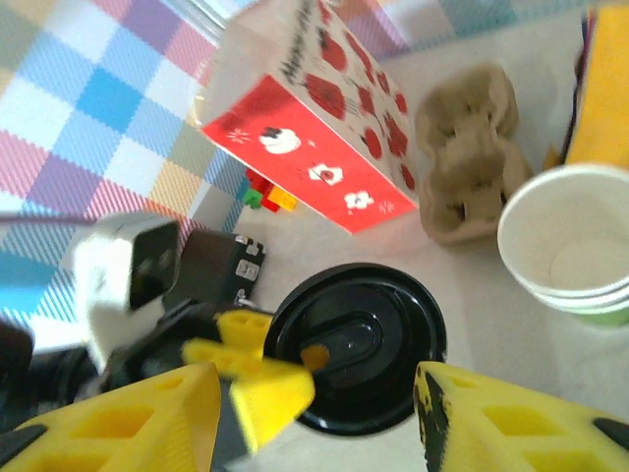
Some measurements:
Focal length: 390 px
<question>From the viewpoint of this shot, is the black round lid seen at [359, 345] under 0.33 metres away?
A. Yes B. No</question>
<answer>A.</answer>
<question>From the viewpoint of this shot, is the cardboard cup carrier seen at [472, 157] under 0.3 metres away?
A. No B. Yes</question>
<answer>A.</answer>
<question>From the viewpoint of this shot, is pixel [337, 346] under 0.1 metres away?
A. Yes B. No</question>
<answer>B.</answer>
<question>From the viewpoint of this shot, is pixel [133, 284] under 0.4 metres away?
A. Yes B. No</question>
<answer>A.</answer>
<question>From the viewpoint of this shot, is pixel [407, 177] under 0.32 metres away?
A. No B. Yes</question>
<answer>A.</answer>
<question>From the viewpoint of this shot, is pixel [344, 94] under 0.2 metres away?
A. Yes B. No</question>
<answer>B.</answer>
